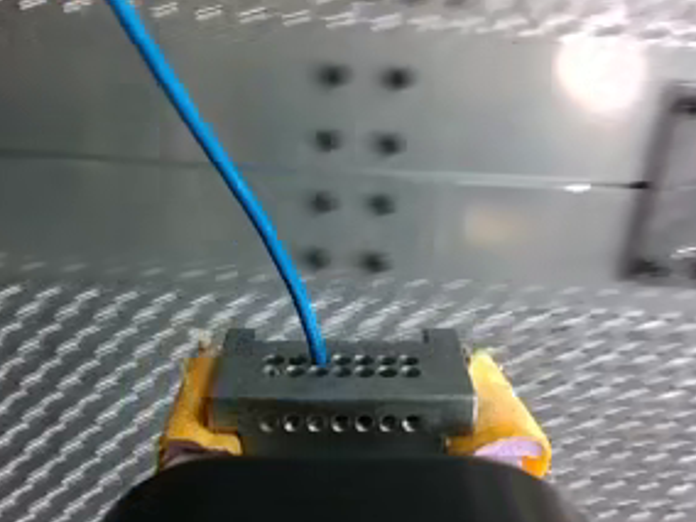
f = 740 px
What's the depth of pixel x=62, y=319 in this frame (inches)? Format: JSON -> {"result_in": 15.2}
What's the depth of pixel x=692, y=126 in this frame (inches)? Format: JSON -> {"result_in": 14.0}
What's the depth of pixel x=238, y=167 in this frame (inches)? Format: JSON -> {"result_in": 14.3}
What's the depth of pixel x=305, y=204 in this frame (inches)? Format: JSON -> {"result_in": 14.5}
What's the depth of pixel x=577, y=412 in this frame (inches)? Format: JSON -> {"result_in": 16.3}
What's the depth of pixel x=265, y=332 in this frame (inches)? Format: JSON -> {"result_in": 15.4}
